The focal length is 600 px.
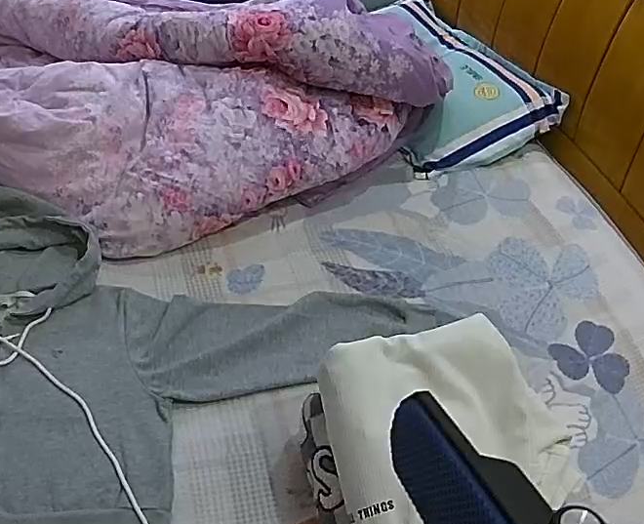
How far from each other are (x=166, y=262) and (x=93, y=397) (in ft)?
0.920

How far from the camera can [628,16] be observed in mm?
1073

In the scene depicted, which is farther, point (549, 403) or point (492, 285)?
point (492, 285)

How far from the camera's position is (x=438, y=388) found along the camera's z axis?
0.688 meters

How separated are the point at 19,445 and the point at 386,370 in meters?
0.470

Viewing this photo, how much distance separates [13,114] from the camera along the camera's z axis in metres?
0.935

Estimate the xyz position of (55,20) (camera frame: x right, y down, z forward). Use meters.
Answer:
(-0.596, -0.569, 1.214)

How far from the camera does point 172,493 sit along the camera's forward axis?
683mm

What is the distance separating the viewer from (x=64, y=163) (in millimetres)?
948

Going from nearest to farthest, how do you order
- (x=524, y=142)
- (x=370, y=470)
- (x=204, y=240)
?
1. (x=370, y=470)
2. (x=204, y=240)
3. (x=524, y=142)

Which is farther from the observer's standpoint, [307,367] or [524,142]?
[524,142]

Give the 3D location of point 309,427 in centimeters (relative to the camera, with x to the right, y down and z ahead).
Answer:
(-0.8, 19.7, 70.2)

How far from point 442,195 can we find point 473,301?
0.271 metres

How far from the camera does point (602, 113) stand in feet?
3.863

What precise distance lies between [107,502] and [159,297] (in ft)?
1.133

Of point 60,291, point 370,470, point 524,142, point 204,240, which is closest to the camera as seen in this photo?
point 370,470

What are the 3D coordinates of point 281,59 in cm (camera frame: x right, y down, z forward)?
(-6.3, -37.0, 106.1)

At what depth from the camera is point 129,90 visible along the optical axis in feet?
3.432

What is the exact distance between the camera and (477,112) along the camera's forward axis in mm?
1280

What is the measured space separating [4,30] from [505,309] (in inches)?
50.86

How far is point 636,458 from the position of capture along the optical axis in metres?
0.814

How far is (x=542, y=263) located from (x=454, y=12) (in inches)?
33.80

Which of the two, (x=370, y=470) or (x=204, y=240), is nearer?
(x=370, y=470)
